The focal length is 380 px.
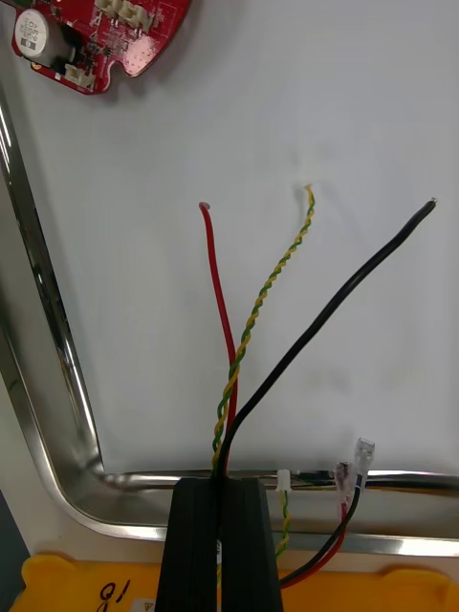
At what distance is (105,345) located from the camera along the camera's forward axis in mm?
202

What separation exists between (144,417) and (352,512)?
0.385ft

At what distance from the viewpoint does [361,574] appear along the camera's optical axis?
0.227 m

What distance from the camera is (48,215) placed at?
183 millimetres

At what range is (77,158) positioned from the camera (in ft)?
0.560

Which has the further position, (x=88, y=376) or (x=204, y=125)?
(x=88, y=376)

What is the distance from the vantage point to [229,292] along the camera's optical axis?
0.587 feet

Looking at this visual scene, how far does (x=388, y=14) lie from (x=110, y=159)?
12.1cm

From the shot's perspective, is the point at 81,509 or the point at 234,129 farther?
the point at 81,509

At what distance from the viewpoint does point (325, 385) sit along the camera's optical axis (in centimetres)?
18.6

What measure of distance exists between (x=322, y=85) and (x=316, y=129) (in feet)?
0.051

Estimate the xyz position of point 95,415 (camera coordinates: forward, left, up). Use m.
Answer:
(0.218, 0.073, -0.064)

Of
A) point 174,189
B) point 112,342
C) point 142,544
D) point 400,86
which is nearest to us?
point 400,86

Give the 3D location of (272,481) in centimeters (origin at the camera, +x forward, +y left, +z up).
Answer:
(20.6, -2.8, -9.6)

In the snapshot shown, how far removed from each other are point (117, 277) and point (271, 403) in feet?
0.330

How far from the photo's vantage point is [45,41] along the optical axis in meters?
0.134

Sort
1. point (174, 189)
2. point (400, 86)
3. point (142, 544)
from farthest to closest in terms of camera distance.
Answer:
point (142, 544), point (174, 189), point (400, 86)

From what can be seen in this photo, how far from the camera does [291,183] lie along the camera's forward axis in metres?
0.158

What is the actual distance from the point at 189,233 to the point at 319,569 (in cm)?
22.0

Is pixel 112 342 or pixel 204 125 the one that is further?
pixel 112 342

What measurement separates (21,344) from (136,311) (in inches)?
2.24

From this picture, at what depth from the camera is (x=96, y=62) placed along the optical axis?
5.75 inches

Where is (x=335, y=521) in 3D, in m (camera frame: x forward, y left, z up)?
(0.184, -0.056, -0.106)
